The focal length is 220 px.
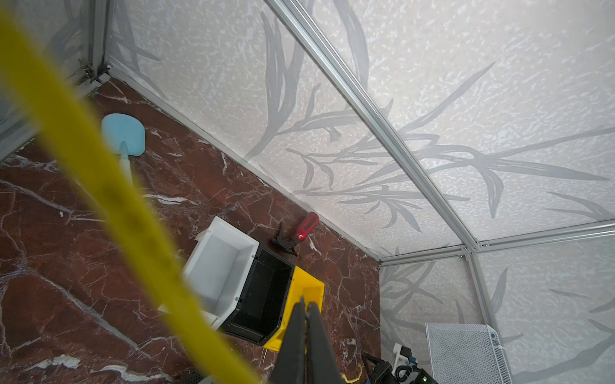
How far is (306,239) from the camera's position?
74.6 cm

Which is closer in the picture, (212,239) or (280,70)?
(280,70)

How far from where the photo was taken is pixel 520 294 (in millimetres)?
693

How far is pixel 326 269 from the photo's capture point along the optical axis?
0.770m

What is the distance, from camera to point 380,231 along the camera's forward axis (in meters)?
0.895

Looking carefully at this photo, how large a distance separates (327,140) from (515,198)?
0.573 metres

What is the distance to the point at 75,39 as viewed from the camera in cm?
42.5

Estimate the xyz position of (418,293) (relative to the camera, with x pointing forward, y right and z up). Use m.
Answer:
(0.912, 0.474, -0.404)

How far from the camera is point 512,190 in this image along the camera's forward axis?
1.990 feet

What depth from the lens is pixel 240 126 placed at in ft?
1.956

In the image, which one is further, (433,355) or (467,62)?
(433,355)

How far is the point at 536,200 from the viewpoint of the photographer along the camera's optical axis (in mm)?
616

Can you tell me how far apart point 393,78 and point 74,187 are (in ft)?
2.073

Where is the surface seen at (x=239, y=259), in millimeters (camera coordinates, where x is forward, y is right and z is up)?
(528, -164, -155)

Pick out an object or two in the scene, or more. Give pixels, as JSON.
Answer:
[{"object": "cable", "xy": [99, 186]}]

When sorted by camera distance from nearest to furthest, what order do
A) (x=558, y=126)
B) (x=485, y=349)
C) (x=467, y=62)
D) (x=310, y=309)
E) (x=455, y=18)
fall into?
(x=310, y=309) < (x=455, y=18) < (x=467, y=62) < (x=558, y=126) < (x=485, y=349)

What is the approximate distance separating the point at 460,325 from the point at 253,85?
89.7cm

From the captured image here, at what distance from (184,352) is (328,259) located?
0.494 meters
